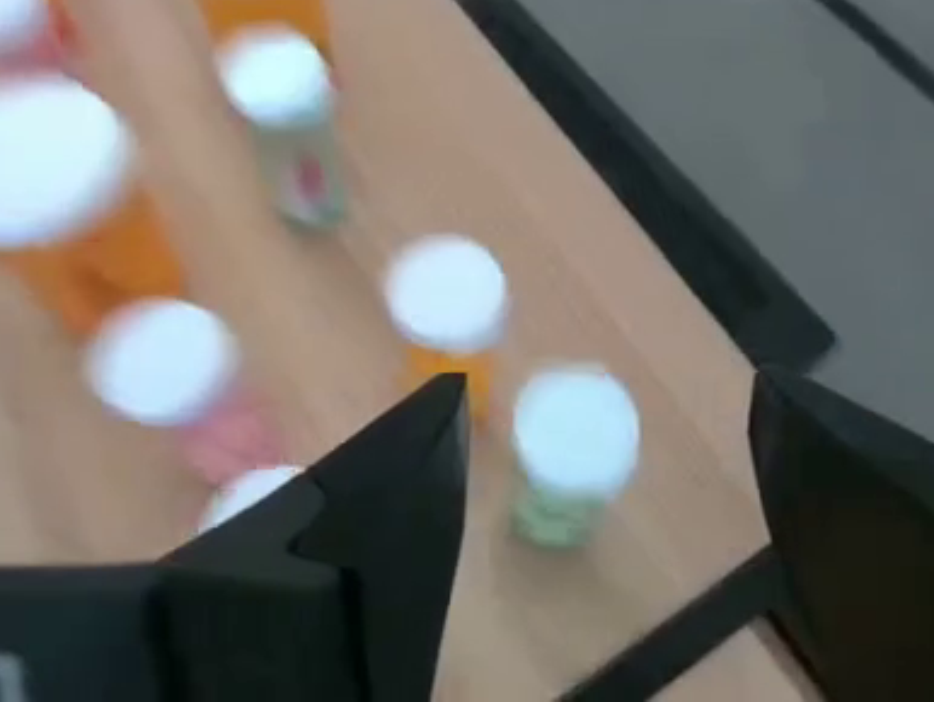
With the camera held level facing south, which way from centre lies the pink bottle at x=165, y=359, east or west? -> east
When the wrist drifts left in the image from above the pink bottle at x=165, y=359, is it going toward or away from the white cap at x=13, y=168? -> toward
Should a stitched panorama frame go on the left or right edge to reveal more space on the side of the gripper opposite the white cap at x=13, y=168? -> right
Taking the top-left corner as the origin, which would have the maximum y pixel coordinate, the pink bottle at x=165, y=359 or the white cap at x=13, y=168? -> the pink bottle
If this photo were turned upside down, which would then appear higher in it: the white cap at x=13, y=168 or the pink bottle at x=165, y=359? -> the pink bottle
